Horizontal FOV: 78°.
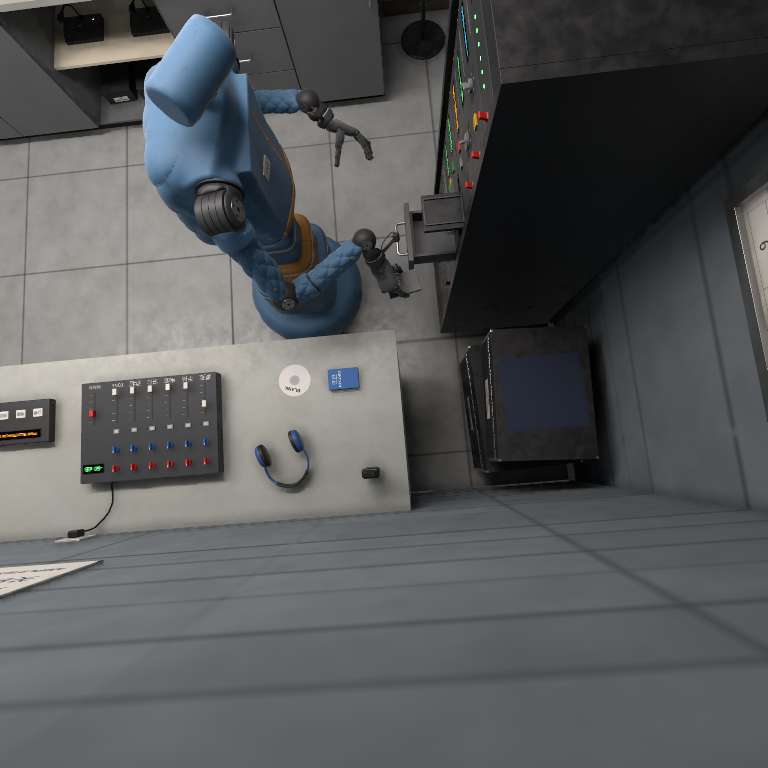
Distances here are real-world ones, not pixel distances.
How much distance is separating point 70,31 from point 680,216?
9.481 ft

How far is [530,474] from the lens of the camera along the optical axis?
7.812 ft

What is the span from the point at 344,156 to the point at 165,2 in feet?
3.388

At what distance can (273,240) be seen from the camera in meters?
1.529

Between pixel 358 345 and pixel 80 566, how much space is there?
104.7 cm

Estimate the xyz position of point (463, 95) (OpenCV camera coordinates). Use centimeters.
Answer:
(21.8, -79.1, 129.5)

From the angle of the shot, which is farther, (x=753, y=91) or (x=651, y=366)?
(x=651, y=366)

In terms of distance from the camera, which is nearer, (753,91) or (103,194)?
(753,91)

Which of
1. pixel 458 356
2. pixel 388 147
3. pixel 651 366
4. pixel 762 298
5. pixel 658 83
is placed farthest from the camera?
pixel 388 147

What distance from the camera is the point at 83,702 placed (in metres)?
0.423

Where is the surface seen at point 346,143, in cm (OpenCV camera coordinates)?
(-21.5, -137.6, 270.3)

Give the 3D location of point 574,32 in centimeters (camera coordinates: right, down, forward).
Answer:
(33.0, -60.9, 81.9)

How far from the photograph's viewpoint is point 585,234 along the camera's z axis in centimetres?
143.9

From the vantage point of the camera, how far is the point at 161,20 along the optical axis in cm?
232.1

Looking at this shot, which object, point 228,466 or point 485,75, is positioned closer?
point 485,75

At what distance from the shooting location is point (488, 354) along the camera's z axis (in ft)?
6.140

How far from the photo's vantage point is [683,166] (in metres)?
1.113

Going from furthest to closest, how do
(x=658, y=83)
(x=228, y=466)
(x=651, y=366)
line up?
(x=228, y=466), (x=651, y=366), (x=658, y=83)

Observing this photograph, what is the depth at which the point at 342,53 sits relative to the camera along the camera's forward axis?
7.711ft

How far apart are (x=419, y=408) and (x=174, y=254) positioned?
1.627 metres

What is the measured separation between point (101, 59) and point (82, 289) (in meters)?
1.164

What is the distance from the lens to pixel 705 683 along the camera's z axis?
37.0 centimetres

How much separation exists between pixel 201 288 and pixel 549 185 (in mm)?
2049
